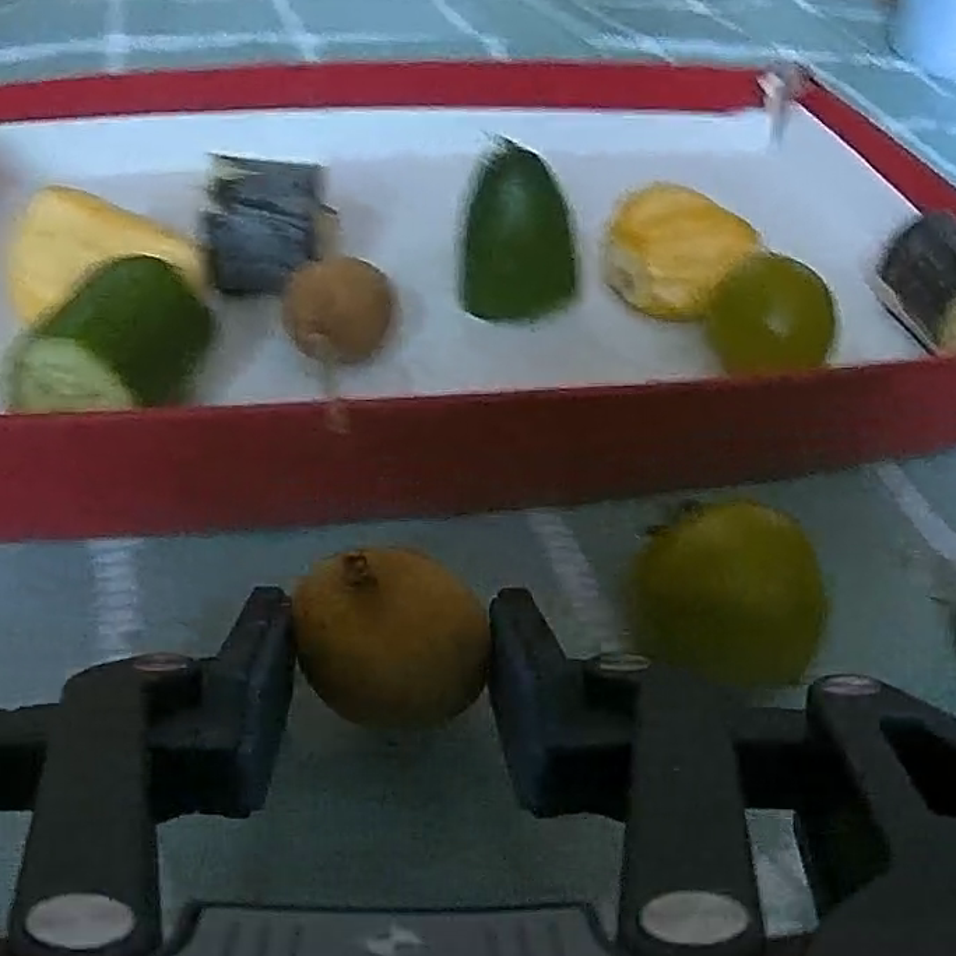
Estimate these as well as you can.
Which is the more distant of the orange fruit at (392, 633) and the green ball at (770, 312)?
the green ball
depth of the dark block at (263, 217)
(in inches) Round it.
approx. 10 inches
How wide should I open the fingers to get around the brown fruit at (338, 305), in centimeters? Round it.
approx. 3 centimeters
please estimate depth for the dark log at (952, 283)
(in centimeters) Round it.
approx. 26 centimeters
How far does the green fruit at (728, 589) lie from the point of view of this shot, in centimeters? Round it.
approx. 16 centimeters
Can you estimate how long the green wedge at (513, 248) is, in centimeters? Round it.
approx. 5 centimeters
